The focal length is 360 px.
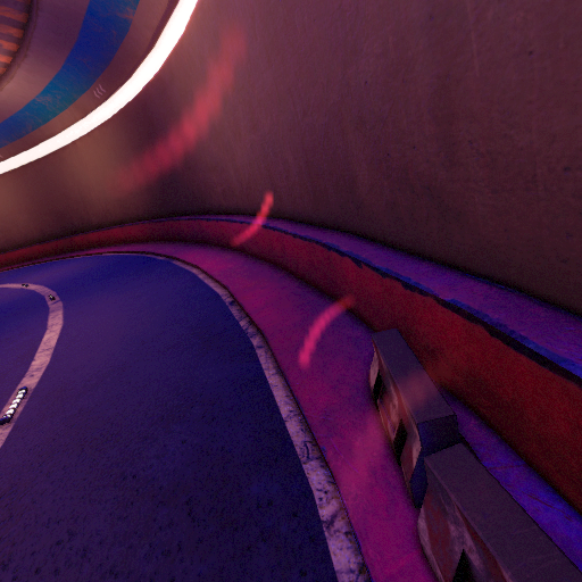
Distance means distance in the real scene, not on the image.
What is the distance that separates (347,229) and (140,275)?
36.1ft

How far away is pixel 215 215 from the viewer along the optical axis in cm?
1573

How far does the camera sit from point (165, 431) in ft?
17.5

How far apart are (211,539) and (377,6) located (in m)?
5.86

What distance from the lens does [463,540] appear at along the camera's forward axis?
238 cm

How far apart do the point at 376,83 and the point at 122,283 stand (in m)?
13.2

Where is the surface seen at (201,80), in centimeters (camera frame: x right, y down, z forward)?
(-304, -719, 1183)

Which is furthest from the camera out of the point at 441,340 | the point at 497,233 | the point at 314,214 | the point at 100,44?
the point at 100,44

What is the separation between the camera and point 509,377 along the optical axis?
3175 millimetres

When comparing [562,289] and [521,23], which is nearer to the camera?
[521,23]

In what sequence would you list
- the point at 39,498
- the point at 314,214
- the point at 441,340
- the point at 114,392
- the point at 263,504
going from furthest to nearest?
the point at 314,214
the point at 114,392
the point at 39,498
the point at 441,340
the point at 263,504

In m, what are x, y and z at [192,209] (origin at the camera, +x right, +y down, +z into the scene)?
(-5.01, -4.18, 18.14)

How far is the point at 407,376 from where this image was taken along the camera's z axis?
11.3ft

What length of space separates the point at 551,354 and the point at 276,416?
3339mm

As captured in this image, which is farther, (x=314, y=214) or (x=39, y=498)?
(x=314, y=214)

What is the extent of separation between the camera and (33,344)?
10.5m

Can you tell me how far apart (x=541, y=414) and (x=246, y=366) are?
4.40 metres

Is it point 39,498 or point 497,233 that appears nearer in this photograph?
point 497,233

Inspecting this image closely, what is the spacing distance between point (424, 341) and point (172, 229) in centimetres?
1799

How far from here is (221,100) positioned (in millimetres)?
11075

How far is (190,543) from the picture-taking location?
3675 millimetres

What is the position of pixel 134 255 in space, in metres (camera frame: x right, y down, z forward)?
(-8.94, -2.11, 20.48)

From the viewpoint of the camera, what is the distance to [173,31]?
1268cm
